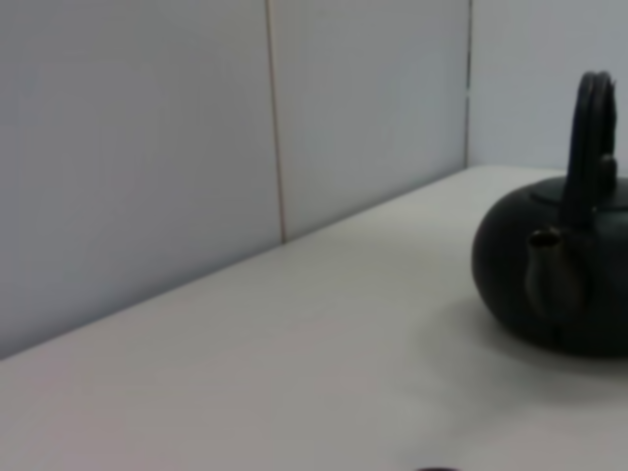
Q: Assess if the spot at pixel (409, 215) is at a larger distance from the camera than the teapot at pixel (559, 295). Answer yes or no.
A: yes
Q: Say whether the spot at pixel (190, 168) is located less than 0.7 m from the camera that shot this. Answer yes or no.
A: yes
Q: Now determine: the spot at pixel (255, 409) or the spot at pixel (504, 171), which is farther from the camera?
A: the spot at pixel (504, 171)
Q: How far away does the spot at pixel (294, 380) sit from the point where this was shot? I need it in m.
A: 0.335 m
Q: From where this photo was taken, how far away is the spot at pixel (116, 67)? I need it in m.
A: 0.408 m
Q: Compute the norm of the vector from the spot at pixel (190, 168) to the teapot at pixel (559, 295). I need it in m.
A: 0.293 m
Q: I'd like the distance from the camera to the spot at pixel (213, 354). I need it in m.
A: 0.368 m
